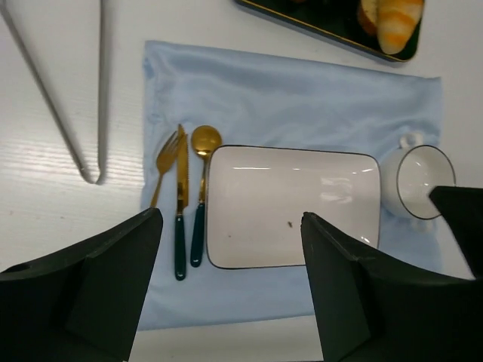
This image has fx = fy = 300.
Prompt: Determine which is closer to the fingertips between the white cup and the white plate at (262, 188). Tell me briefly.
Response: It would be the white plate.

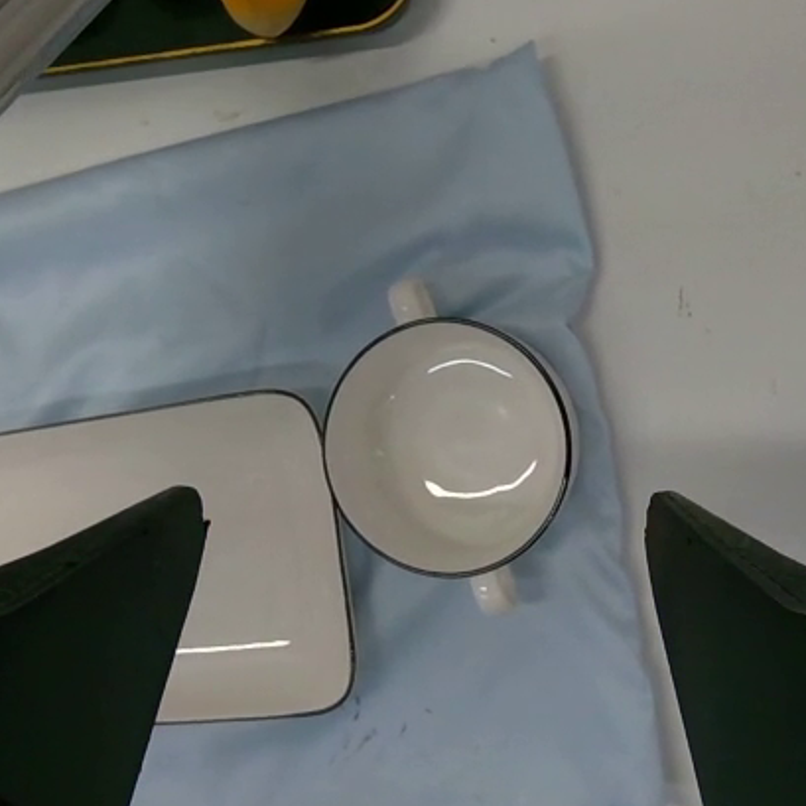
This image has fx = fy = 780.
Prompt: Determine which is closer to the fingertips between the white plate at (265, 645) and the white cup. Tell me briefly.
Response: It would be the white cup.

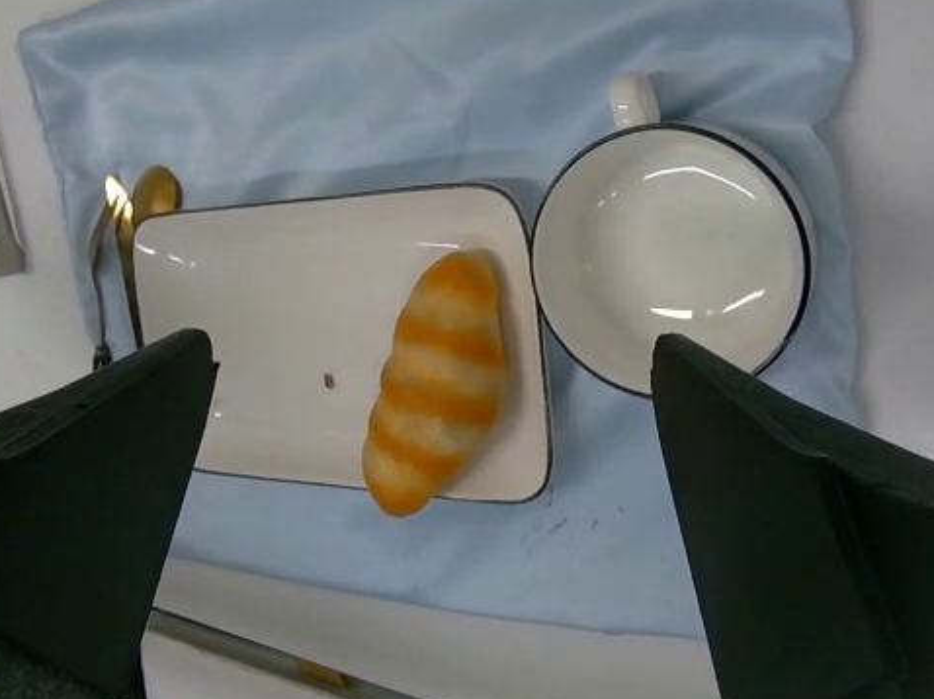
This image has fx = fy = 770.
Prompt: Determine which is closer to the fingertips between the white cup at (673, 227) and the white plate at (296, 286). Tell me briefly.
Response: It would be the white cup.

